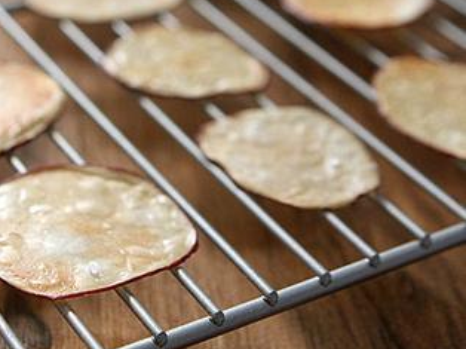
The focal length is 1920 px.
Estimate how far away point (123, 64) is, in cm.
48.2
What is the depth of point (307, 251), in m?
0.428
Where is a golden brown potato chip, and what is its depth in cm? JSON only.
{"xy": [79, 230], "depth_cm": 40.6}
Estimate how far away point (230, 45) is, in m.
0.492
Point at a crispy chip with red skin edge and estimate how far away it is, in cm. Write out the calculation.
Pixel: (291, 156)
Edge pixels: (199, 132), (377, 178)
Apparent span = √((377 − 199)² + (178 − 132)²) = 184 px
Physical span ≈ 4.2 cm
Depth = focal length × physical span ÷ apparent span = 1920 × 4.2 ÷ 184 = 43.8 cm
